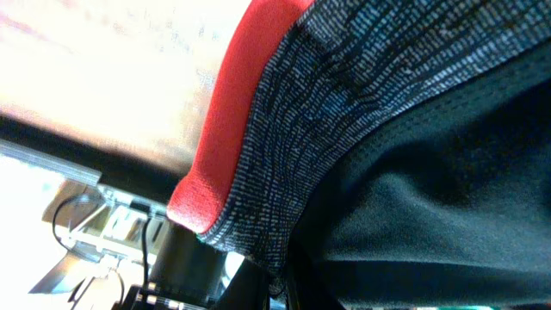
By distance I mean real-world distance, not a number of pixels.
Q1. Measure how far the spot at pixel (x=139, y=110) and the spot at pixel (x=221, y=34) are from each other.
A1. 9.2 cm

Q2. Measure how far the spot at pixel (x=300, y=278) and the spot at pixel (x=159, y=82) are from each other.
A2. 11.7 cm

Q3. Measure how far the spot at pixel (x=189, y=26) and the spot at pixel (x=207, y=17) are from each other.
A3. 0.9 cm

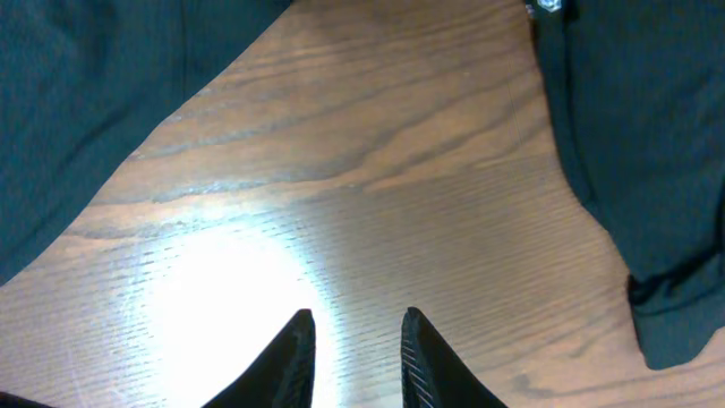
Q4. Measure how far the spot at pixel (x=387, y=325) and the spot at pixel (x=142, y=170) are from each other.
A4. 18.8 cm

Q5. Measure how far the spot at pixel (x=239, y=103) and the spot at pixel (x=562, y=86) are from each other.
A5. 20.1 cm

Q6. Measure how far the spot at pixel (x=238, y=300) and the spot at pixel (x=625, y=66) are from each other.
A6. 28.6 cm

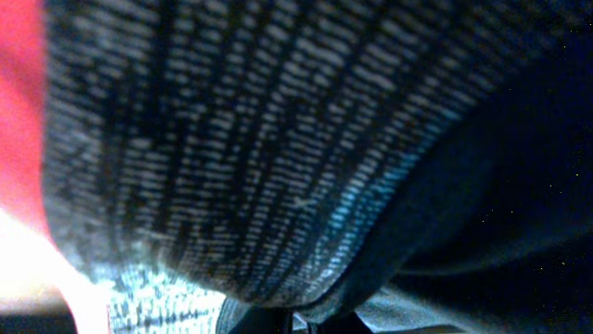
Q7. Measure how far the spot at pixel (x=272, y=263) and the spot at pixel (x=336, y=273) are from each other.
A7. 1.7 cm

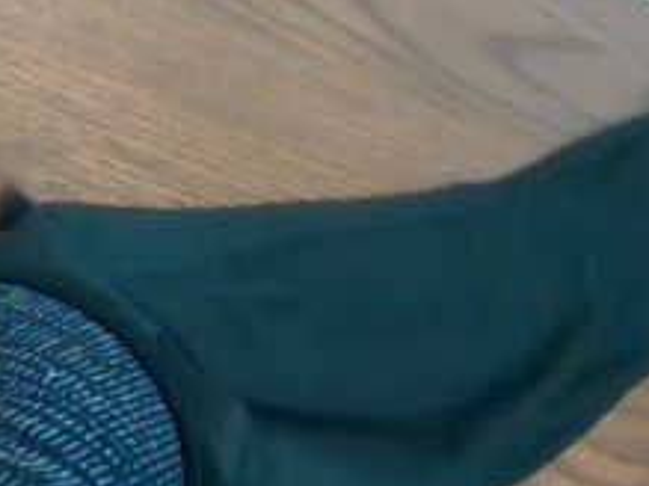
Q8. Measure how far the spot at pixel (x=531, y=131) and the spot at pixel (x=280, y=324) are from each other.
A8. 23.0 cm

